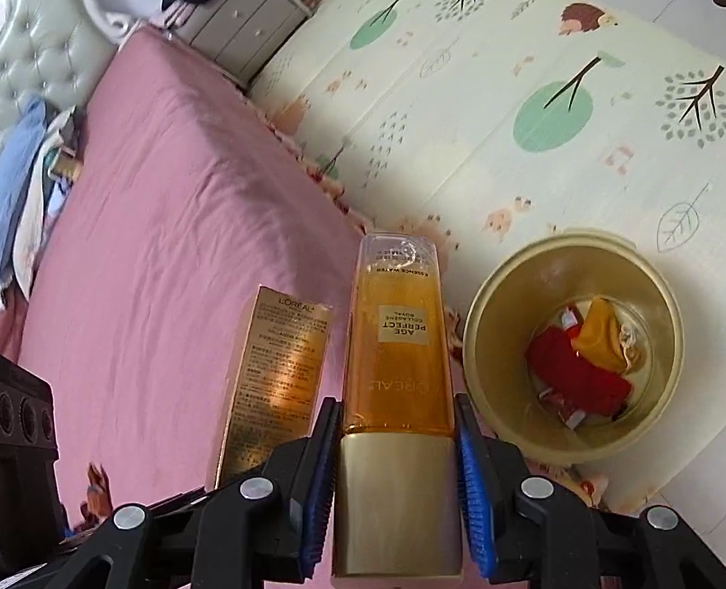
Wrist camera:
Can you tell how far the surface at (404, 519) is from the camera? (in cm) Digits only.
8.4

From where the camera sits, does the surface at (423, 344) lie nearer than the surface at (106, 178)?
Yes.

Distance from camera to the surface at (55, 191) minus distance to the surface at (515, 200): what is it? (in cm) Digits only.
39.4

